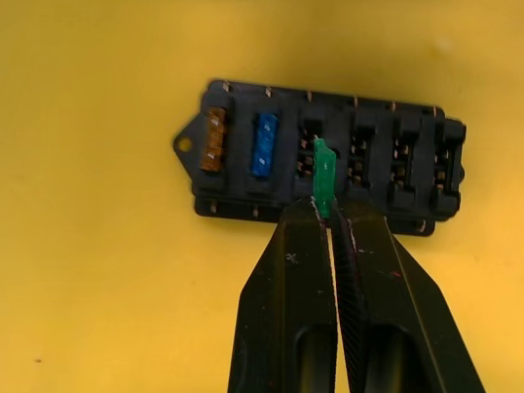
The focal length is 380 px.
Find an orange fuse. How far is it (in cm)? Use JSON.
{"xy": [212, 139], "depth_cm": 12.6}
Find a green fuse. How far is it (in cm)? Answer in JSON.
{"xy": [323, 178], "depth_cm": 10.2}
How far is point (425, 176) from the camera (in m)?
0.133
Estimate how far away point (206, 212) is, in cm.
14.2
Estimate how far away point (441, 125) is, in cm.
13.1
